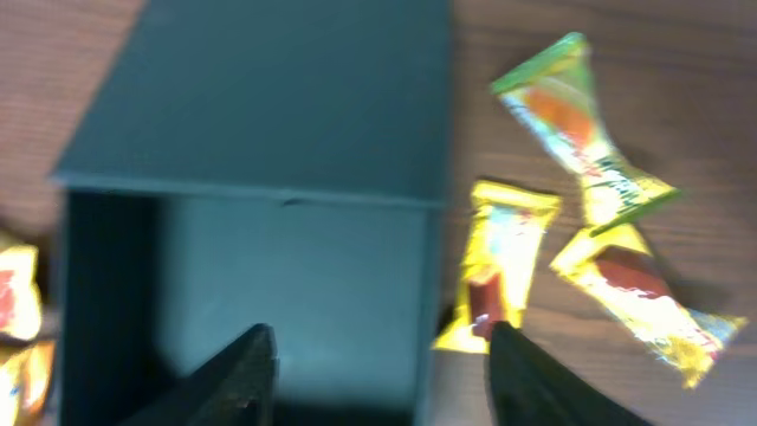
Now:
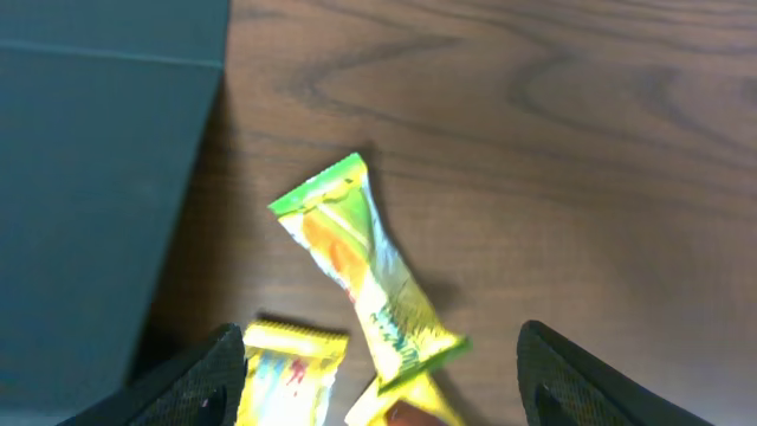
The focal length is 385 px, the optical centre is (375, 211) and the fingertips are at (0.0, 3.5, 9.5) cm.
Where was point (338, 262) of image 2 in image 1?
[563, 123]
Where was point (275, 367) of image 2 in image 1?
[505, 213]
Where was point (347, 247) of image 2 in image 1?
[572, 110]
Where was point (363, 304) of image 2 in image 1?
[590, 155]
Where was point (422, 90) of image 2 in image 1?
out of view
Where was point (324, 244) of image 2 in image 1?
[548, 109]
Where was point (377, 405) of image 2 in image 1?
[588, 248]
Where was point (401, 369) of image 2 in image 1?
[620, 209]
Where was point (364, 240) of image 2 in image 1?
[591, 102]
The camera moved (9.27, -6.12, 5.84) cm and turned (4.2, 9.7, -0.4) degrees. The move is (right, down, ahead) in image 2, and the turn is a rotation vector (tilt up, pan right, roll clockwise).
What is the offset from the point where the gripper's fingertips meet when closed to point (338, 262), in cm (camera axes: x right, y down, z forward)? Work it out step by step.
Match in image 1: (563, 123)
Lens distortion: small
Corrected for the turn = (563, 123) rotated by (-4.2, -9.7, 0.4) degrees = (486, 158)
Parallax in x = 486 - 338 = 148 px
Pixels from centre = 486 - 375 = 111 px
Depth = (focal length * move right - pixels from centre * move ahead) / parallax = (385 * 9.27 - 111 * 5.84) / 148 = (3568.95 - 648.24) / 148 = 2920.71 / 148 = 19.7 cm
Right of the camera = (x - centre x) * depth / focal length = (338 - 375) * 19.7 / 385 = -1.9 cm
Down from the camera = (y - centre y) * depth / focal length = (262 - 211) * 19.7 / 385 = 2.6 cm
From the fingertips = (right, down, depth) - fingertips = (-1.9, 2.6, 19.7) - (0.0, 3.5, 9.5) = (-1.9, -0.9, 10.2) cm
Between the fingers? no
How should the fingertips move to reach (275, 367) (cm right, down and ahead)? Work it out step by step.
Match in image 1: (505, 213)
Lens distortion: small
Corrected for the turn = (505, 213) rotated by (-4.2, -9.7, 0.4) degrees = (436, 241)
Parallax in x = 436 - 275 = 161 px
Pixels from centre = 436 - 375 = 61 px
Depth = (focal length * move right - pixels from centre * move ahead) / parallax = (385 * 9.27 - 61 * 5.84) / 161 = (3568.95 - 356.24) / 161 = 3212.71 / 161 = 20.0 cm
Right of the camera = (x - centre x) * depth / focal length = (275 - 375) * 20.0 / 385 = -5.2 cm
Down from the camera = (y - centre y) * depth / focal length = (367 - 211) * 20.0 / 385 = 8.1 cm
From the fingertips = (right, down, depth) - fingertips = (-5.2, 8.1, 20.0) - (0.0, 3.5, 9.5) = (-5.2, 4.6, 10.5) cm
Between the fingers? no
